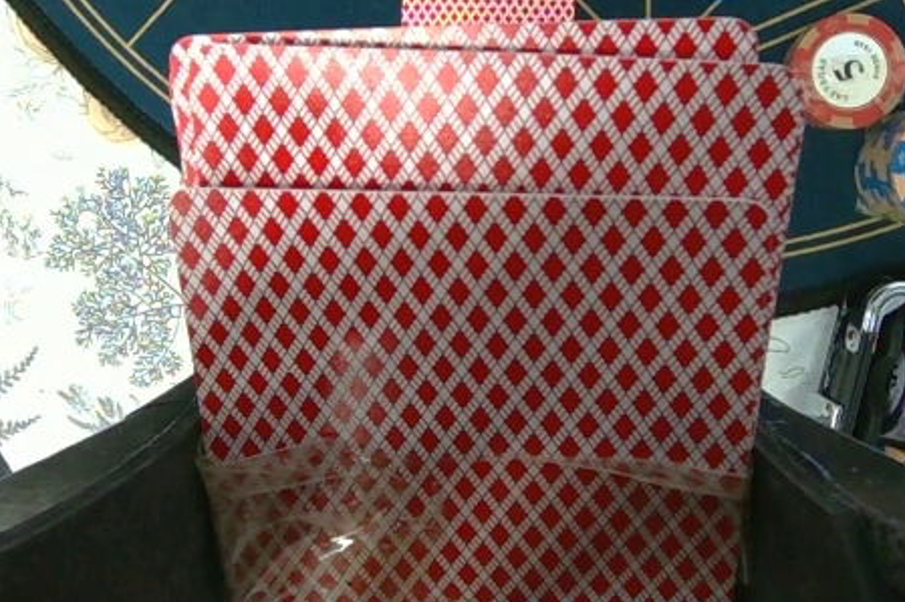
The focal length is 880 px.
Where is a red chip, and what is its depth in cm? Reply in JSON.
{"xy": [847, 59], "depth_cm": 30.3}
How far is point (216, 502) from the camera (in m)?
0.105
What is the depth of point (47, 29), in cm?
32.6
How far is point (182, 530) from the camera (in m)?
0.096
